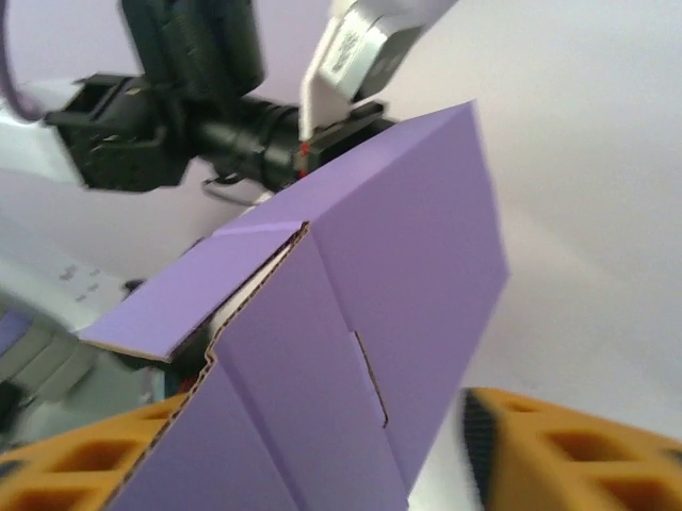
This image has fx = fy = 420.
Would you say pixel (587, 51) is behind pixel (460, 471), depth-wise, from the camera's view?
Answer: yes
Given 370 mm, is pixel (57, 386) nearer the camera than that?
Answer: no
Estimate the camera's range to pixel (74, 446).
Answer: around 69 mm
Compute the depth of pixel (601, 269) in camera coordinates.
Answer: around 304 mm
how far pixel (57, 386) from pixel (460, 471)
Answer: around 449 mm
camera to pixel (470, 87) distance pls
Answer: around 538 mm
